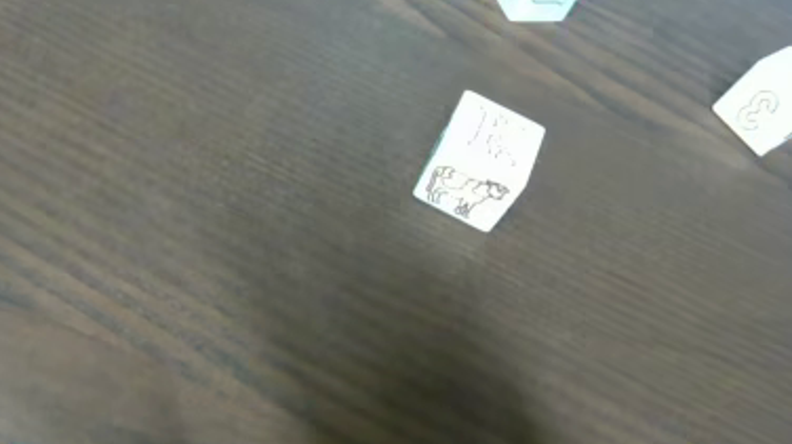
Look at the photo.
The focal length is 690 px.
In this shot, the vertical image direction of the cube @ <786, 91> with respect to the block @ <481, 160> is up.
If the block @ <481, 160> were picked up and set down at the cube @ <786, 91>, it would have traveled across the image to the right.
